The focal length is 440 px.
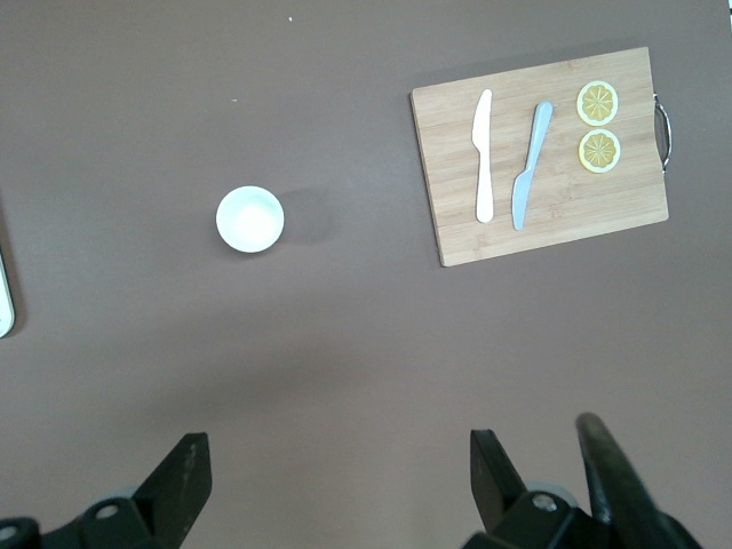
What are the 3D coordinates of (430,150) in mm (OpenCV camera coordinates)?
(81, -165, 581)

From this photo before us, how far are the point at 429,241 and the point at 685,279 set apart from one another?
0.381m

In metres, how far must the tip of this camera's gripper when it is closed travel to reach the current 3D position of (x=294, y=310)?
0.446

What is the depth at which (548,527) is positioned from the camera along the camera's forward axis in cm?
9.5

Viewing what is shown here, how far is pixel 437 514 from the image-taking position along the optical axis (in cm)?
64.2

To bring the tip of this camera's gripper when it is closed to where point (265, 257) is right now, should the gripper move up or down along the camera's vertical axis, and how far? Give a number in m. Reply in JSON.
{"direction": "up", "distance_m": 0.084}

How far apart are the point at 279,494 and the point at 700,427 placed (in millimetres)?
632

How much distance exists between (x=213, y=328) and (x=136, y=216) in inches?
6.96

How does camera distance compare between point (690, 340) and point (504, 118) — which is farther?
point (690, 340)

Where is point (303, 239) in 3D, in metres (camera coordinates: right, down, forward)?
(-0.087, -0.049, 0.593)

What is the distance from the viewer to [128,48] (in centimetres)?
55.4

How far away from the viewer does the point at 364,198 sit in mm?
593

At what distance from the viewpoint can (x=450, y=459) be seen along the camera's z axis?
0.636 meters

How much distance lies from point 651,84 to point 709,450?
1.789 feet

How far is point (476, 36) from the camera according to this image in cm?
58.3

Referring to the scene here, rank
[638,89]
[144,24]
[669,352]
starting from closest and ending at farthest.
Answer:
[144,24] < [638,89] < [669,352]

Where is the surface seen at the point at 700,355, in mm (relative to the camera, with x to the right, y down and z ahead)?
(491, 117, 649)

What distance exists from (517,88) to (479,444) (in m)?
0.558

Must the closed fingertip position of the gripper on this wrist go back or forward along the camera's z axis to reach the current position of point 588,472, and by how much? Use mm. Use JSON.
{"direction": "back", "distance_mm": 49}

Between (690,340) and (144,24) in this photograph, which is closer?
(144,24)

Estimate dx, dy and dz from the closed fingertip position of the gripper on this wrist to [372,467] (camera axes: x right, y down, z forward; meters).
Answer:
(0.016, 0.212, 0.465)

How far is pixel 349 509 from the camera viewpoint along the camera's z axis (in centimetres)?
63.2

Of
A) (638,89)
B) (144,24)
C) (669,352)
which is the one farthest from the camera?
(669,352)

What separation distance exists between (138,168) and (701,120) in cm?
77.0

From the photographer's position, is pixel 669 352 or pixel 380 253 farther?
pixel 669 352

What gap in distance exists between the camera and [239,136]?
575 mm

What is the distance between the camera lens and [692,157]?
61.9 cm
